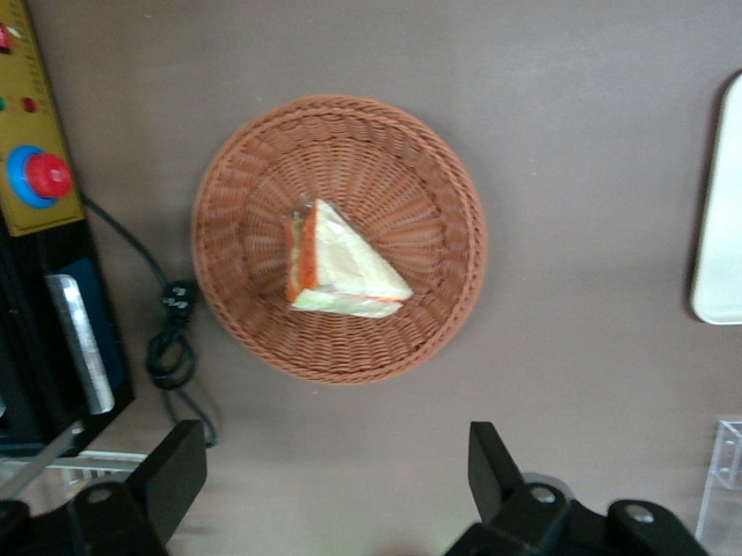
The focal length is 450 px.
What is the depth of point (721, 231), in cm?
46.5
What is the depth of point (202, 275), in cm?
46.4
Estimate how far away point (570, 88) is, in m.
0.436
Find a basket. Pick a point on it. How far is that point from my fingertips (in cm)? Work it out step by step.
Where the fingertips would meet: at (340, 428), depth ≈ 16.3 cm
Basket: at (354, 153), depth ≈ 45.5 cm
Forward = object depth - fingertip depth = 45.5 - 16.3 = 29.2 cm
Right of the fingertips ≈ -0.8 cm
Down from the fingertips ≈ -18.5 cm
Distance = sqrt(forward^2 + right^2 + down^2) = sqrt(29.2^2 + (-0.8)^2 + (-18.5)^2) = 34.6 cm
